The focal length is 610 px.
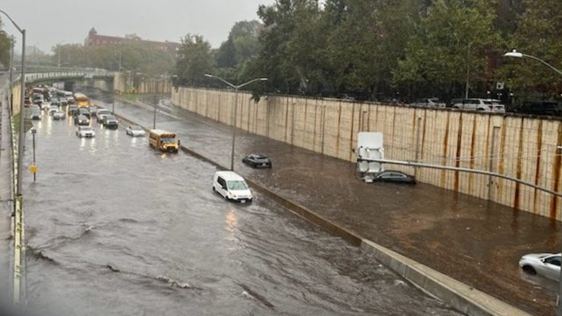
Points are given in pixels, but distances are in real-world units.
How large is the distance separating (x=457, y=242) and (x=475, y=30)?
2476 cm

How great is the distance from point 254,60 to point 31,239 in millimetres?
56196

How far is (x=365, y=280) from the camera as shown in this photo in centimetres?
2207

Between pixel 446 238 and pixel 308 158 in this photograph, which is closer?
pixel 446 238

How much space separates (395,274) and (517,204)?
15.1 m

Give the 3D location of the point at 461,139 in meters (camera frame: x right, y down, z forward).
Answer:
(11.81, -1.20, 40.24)

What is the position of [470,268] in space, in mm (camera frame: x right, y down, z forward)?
(7059, 4113, 22849)

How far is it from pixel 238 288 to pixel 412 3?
5355 cm

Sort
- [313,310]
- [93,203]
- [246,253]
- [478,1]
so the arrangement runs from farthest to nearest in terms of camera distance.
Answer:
[478,1]
[93,203]
[246,253]
[313,310]

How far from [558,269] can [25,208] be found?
2364 cm

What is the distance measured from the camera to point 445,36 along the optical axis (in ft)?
163

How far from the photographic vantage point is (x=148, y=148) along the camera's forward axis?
195ft

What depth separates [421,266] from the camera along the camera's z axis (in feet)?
73.6

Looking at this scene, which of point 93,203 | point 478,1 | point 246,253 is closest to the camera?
point 246,253

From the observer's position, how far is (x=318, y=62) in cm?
6571

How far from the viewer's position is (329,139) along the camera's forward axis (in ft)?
194

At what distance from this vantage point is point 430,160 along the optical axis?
1709 inches

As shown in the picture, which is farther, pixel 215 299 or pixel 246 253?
pixel 246 253

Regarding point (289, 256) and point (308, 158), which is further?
point (308, 158)

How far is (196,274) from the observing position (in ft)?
70.3

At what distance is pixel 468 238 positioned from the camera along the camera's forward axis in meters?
27.7

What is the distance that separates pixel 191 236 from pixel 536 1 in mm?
26943

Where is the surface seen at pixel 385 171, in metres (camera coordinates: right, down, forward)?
(7.30, 0.97, 42.81)
